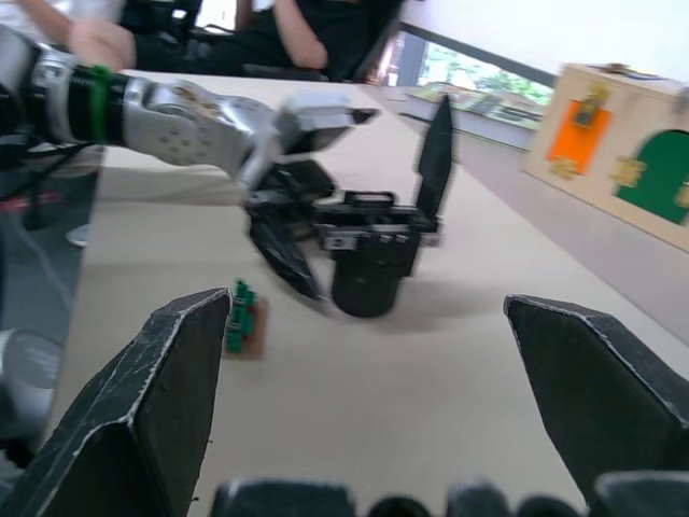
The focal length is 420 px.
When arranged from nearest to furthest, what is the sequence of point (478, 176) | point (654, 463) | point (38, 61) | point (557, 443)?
point (654, 463) < point (557, 443) < point (38, 61) < point (478, 176)

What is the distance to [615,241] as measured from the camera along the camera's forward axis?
41.3cm

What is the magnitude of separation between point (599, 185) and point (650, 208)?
0.06 m

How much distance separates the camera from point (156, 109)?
309mm

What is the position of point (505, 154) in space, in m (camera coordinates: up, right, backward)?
(0.146, 0.220, -0.592)

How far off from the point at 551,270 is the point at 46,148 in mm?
413

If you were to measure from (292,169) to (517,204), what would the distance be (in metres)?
0.27

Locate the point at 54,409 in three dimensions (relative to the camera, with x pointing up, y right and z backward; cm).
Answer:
(-6.7, -13.1, -18.7)

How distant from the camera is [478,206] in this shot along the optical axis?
43.2 cm

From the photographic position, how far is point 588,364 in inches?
2.93

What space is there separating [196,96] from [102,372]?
1.004 ft

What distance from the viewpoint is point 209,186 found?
377 mm

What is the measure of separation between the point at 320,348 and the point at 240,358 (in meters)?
0.04

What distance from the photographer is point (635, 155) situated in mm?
436

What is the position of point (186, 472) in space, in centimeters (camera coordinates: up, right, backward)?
(-3.7, -2.8, -7.2)

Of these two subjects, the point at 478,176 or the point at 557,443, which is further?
the point at 478,176

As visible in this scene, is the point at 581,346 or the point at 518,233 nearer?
the point at 581,346

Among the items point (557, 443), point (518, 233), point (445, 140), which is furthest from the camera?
point (518, 233)

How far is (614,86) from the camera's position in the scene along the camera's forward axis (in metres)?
0.44

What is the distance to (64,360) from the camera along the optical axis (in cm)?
20.9

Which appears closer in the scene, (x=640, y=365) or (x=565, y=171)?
(x=640, y=365)

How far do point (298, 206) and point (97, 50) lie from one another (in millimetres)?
1223

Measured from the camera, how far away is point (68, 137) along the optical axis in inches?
12.31
